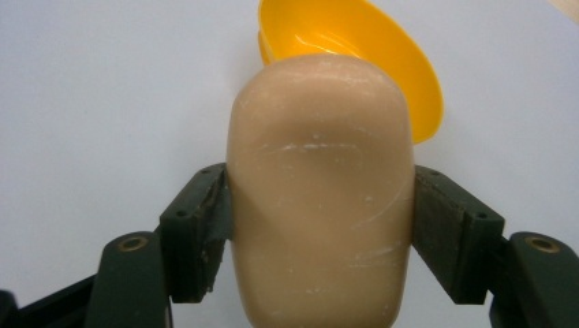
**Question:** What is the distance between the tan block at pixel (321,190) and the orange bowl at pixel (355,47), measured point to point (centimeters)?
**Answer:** The segment joining the tan block at pixel (321,190) and the orange bowl at pixel (355,47) has a length of 14.7 cm.

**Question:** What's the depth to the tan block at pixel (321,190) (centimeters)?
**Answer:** In this image, the depth of the tan block at pixel (321,190) is roughly 7.9 cm.

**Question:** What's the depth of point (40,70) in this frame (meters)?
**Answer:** From the viewpoint of this photo, point (40,70) is 0.210 m away.

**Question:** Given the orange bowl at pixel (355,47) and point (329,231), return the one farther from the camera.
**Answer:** Out of the orange bowl at pixel (355,47) and point (329,231), the one further from the camera is the orange bowl at pixel (355,47).

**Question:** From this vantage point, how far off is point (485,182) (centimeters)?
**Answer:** Along the camera's viewing axis, point (485,182) is 20.4 cm out.

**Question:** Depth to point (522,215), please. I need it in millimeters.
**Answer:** In camera coordinates, point (522,215) has a depth of 198 mm.

